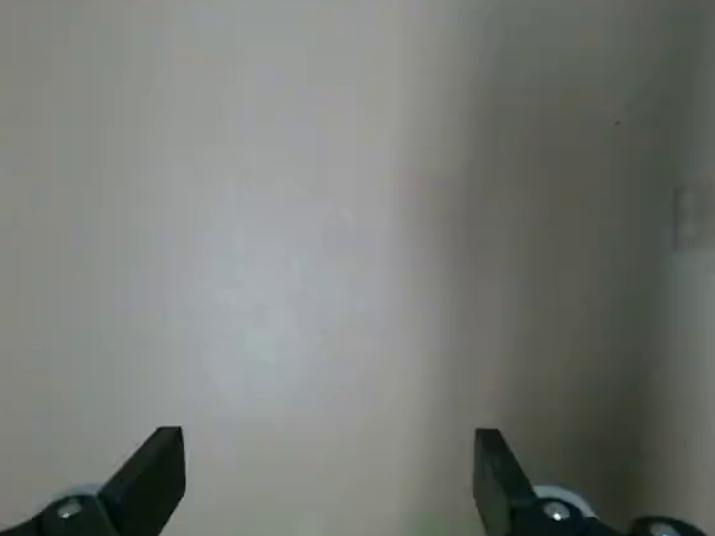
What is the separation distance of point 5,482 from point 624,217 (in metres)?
0.90

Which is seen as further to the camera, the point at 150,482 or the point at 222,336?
the point at 222,336

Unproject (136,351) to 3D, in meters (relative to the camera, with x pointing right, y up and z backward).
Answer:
(-0.290, -0.110, -0.642)

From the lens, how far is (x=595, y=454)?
657 mm

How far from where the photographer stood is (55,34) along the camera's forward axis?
23.00 inches

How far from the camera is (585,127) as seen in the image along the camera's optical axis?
59.5cm

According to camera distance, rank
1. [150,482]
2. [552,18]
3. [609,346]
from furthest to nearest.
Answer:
[609,346], [552,18], [150,482]

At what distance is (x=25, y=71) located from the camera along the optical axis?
1.938 ft

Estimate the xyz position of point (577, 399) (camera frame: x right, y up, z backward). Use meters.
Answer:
(0.292, -0.175, -0.646)

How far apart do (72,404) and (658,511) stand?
0.81m

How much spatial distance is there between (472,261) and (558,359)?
17.5 centimetres

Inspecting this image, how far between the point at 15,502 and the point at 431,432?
58.6 centimetres

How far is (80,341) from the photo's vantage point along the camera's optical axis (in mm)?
641

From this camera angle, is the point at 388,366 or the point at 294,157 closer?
the point at 294,157

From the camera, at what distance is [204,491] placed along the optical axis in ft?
2.20

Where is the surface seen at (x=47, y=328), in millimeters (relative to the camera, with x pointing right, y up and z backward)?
(-406, -80, -639)

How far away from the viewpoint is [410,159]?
60.2 centimetres

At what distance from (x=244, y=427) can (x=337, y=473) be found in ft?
0.47

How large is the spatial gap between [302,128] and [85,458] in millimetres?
532

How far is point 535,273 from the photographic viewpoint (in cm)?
62.1

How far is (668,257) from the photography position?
2.028ft

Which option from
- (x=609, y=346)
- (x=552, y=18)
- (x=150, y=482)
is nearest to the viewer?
(x=150, y=482)

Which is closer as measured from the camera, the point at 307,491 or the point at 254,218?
the point at 254,218
